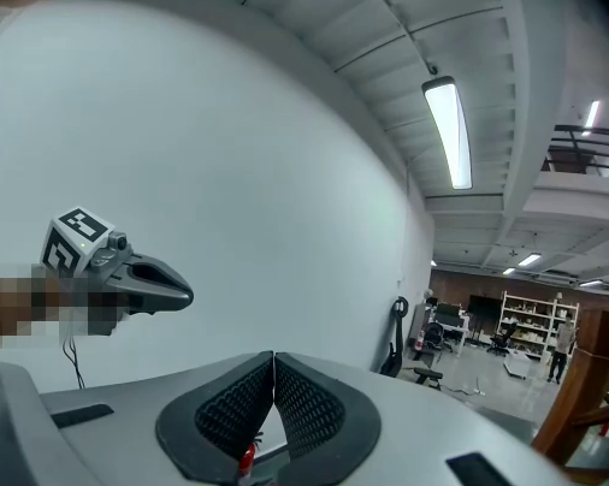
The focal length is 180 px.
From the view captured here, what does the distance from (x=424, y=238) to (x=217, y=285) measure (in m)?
2.744

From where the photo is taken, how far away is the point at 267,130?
64.9 centimetres

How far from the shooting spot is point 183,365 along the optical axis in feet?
1.406

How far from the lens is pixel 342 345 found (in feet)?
3.436

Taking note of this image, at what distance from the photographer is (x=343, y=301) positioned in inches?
40.11

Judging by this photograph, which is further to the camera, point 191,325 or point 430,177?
point 430,177

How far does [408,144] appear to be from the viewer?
1.566 m

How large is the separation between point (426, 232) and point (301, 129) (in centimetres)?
256.1

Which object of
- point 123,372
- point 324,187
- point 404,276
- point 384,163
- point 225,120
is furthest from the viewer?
point 404,276

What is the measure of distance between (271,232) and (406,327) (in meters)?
2.335

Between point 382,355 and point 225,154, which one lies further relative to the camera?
point 382,355

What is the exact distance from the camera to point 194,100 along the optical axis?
1.480 ft

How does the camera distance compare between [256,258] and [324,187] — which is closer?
[256,258]

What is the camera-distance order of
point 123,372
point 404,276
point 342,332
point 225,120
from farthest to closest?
point 404,276 > point 342,332 > point 225,120 > point 123,372

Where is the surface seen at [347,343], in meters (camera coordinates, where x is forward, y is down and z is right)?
(1.085, 0.645, 0.294)

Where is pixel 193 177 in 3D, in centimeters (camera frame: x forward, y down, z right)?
(47.0, -20.4, -32.3)

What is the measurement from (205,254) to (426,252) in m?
3.040

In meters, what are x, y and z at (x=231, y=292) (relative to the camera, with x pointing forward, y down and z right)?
(0.559, 0.166, -0.241)

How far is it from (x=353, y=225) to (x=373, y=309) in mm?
699

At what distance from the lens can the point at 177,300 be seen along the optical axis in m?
0.170

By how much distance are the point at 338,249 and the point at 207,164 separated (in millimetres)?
721

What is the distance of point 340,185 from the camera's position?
962 mm

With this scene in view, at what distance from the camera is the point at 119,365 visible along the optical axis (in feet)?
0.950
